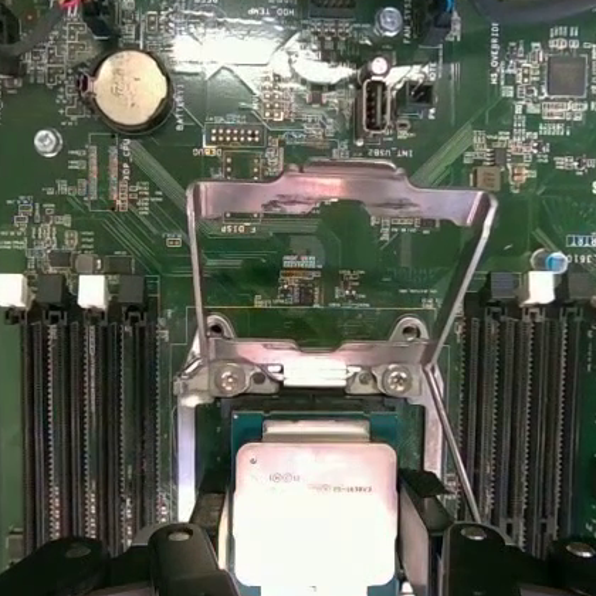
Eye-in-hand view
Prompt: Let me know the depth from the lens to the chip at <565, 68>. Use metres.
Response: 0.161 m

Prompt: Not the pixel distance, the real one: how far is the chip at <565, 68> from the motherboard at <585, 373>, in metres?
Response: 0.088 m

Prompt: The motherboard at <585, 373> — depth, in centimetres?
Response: 15.8 cm

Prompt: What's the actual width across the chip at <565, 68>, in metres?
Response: 0.011 m

